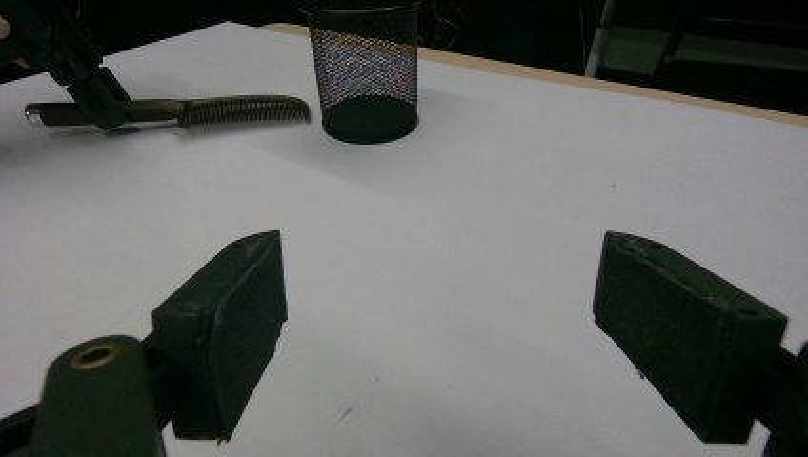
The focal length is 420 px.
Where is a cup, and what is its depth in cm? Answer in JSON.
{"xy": [363, 31], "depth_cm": 27.6}
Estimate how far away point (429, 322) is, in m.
0.200
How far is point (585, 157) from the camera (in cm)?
31.1
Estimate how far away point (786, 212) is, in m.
0.258
